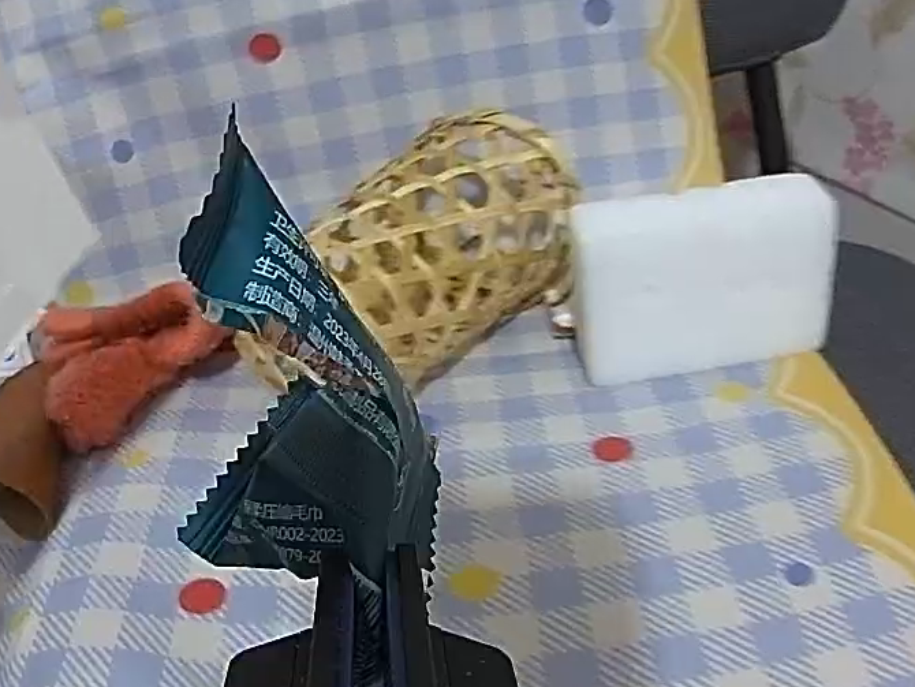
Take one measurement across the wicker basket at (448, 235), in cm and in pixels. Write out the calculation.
Physical span ≈ 7.8 cm
Edges: (403, 152), (514, 311)
Span in pixels = √((514 - 403)² + (311 - 152)²) = 194 px
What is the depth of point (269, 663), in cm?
9.6
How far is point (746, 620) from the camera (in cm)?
21.9
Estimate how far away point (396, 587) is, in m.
0.113
